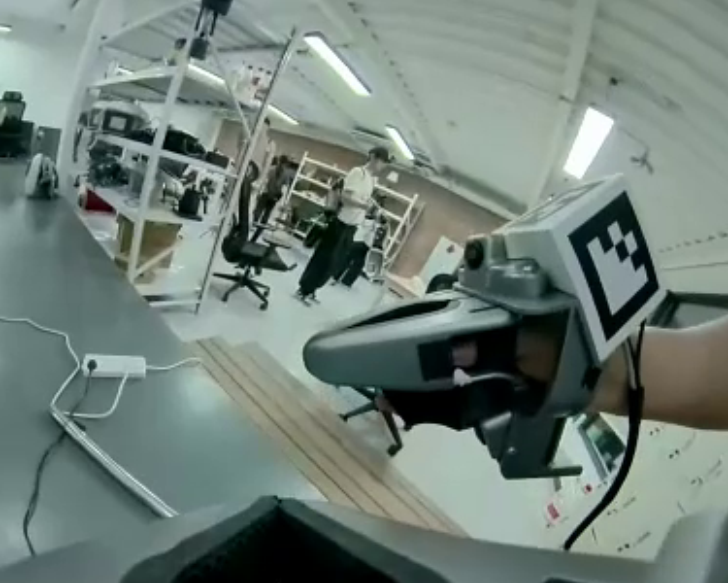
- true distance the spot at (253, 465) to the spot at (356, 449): 681 mm
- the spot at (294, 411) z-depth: 1320 mm
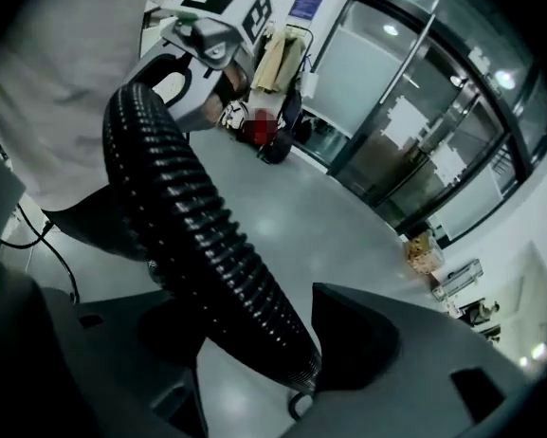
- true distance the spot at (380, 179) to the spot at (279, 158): 1570 mm
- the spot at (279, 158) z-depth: 1760 mm
